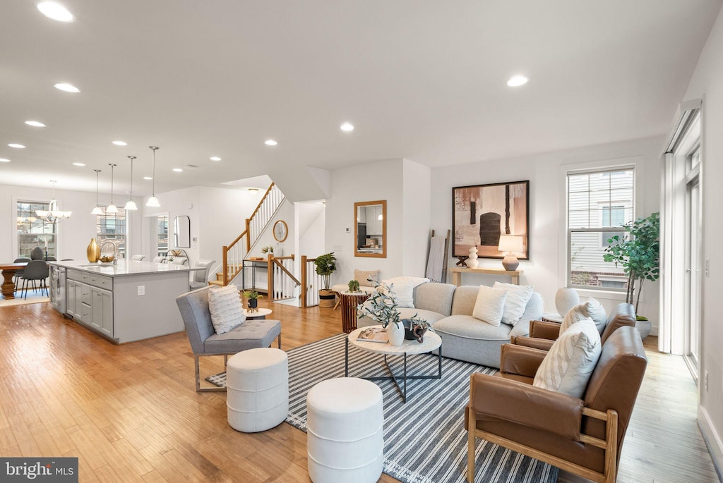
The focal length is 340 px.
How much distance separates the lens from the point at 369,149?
5184 millimetres

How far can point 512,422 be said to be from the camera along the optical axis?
1.83 metres

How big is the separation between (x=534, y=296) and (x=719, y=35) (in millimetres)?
2679

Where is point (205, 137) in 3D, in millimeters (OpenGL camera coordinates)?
(-2071, 1390, -4555)

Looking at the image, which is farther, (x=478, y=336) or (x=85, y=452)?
(x=478, y=336)

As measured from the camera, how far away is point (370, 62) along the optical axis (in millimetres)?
2617

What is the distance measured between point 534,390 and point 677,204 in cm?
355

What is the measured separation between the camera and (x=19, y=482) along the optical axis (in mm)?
1909

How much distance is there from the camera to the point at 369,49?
243 centimetres

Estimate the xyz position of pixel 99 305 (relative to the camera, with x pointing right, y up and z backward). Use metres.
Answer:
(-3.50, -0.86, -4.58)

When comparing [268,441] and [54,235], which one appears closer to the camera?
[268,441]

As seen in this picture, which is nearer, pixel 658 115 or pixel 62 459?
pixel 62 459

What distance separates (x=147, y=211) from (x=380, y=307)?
10.6 meters

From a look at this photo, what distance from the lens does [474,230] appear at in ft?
20.0

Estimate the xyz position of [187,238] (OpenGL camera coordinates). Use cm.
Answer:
(-482, 8, -948)

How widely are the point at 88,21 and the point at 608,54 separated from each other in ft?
11.5

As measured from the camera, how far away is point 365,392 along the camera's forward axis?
79.5 inches

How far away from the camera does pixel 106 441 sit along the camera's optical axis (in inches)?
89.2

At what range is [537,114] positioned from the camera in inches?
147

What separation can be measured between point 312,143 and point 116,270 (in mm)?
3237

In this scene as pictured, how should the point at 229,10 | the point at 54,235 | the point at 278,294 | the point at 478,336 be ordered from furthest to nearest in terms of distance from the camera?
the point at 54,235, the point at 278,294, the point at 478,336, the point at 229,10

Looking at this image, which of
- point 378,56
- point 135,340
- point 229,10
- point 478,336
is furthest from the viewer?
point 135,340

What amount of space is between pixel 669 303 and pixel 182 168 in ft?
25.8
